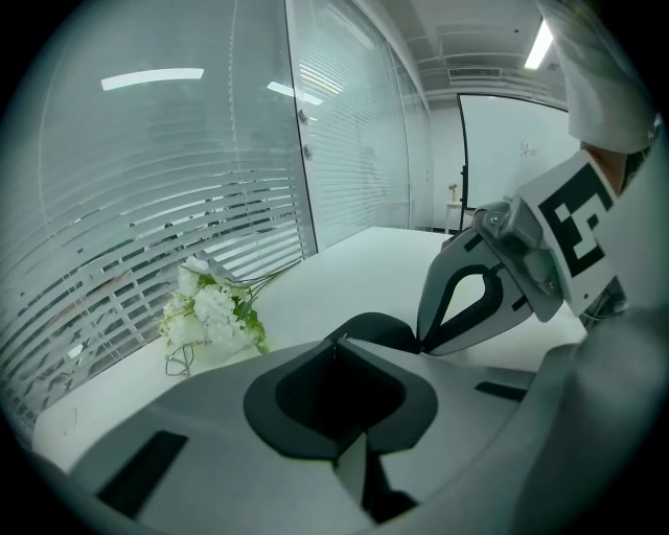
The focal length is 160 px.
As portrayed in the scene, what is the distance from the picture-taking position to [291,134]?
312mm

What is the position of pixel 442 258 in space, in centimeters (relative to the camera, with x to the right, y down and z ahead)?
(8.9, -0.7, 11.6)

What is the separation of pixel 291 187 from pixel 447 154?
11.337 feet

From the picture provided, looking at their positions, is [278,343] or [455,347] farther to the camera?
[278,343]

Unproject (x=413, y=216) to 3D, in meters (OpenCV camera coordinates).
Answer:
(0.755, -0.487, 1.402)

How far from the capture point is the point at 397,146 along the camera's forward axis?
2.774 feet

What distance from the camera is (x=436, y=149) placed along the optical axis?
2295mm

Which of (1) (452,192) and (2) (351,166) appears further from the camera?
(1) (452,192)

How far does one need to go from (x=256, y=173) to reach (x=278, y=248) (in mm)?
178

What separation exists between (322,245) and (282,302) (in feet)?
0.84

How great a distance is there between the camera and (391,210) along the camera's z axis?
902 mm

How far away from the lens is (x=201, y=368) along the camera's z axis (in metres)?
0.14

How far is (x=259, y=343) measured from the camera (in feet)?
0.54

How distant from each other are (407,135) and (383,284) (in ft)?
4.54

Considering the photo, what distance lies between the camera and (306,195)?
15.68 inches

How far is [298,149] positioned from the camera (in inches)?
13.42

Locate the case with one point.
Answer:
(381,330)

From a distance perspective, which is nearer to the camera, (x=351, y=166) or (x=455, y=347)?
(x=455, y=347)
